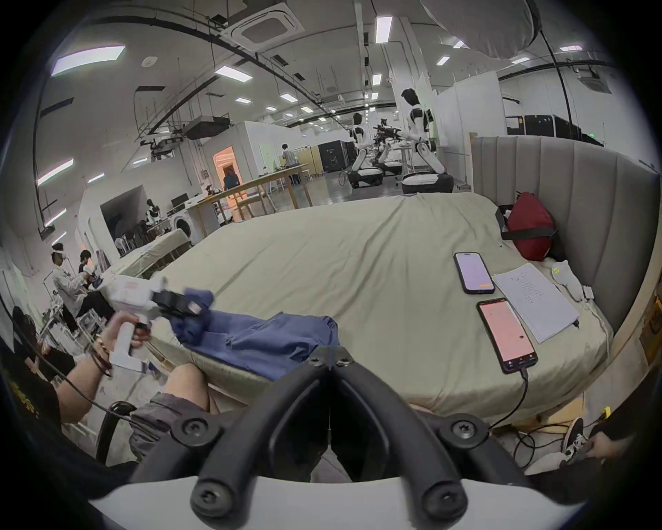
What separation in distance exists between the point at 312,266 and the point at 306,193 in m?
2.334

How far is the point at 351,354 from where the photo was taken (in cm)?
32.1

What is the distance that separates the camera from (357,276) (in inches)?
20.07

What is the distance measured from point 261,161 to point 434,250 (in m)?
7.794

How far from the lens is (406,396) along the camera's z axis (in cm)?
23.2

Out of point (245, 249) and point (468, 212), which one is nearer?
point (468, 212)

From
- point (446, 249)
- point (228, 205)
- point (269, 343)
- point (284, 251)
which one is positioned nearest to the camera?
point (269, 343)

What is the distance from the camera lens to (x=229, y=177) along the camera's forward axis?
250.8 centimetres

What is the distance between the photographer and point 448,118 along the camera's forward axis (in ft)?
7.789

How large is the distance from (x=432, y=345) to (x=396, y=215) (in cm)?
66.2

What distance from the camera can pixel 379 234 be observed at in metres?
0.693

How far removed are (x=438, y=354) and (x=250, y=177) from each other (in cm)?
800.3

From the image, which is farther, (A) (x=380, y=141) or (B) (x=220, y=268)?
(A) (x=380, y=141)

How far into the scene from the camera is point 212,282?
26.31 inches

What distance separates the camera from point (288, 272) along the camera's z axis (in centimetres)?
60.4

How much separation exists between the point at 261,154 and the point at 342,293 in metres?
7.944

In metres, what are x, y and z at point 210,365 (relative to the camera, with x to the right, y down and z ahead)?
(-0.269, 0.224, 0.346)

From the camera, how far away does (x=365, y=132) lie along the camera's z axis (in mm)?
3191

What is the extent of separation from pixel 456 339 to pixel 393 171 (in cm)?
492.5

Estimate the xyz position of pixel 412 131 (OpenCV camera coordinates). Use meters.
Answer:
(1.008, -1.659, 1.921)

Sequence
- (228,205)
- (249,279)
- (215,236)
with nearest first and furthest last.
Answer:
(249,279), (215,236), (228,205)

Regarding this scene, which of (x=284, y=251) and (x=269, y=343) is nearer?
(x=269, y=343)

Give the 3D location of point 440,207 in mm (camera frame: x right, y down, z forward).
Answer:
(525, -277, 818)
